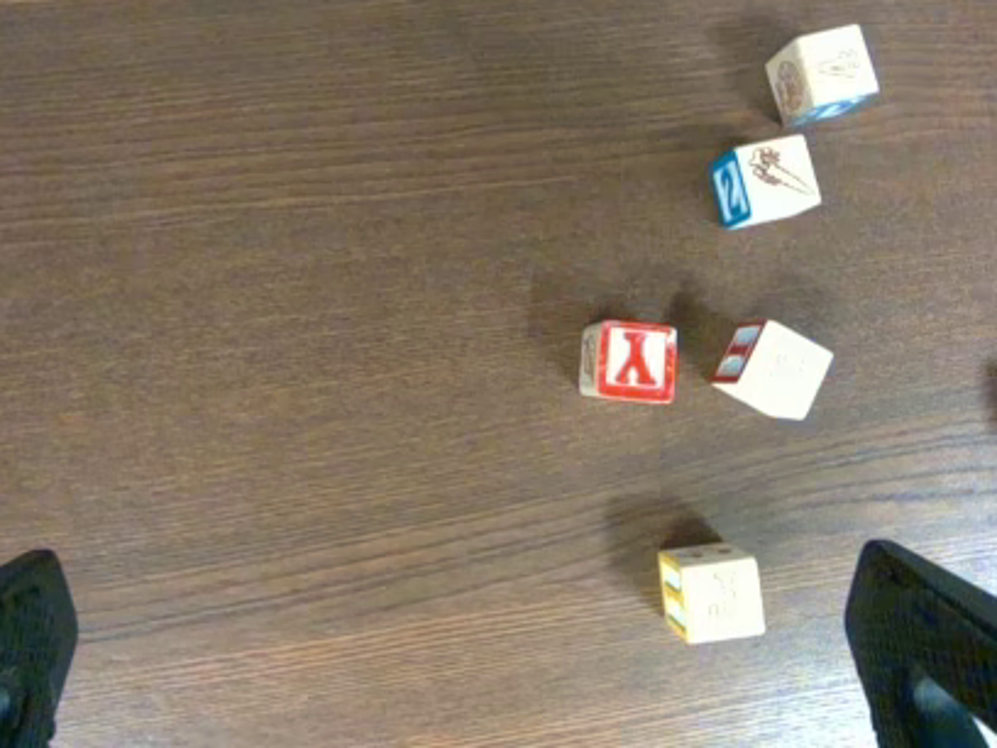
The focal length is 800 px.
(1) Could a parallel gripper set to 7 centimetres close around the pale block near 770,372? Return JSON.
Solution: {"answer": true}
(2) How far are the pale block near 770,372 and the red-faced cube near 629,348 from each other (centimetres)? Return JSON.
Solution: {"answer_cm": 5.8}
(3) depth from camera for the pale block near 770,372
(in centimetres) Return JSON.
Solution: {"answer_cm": 31.6}
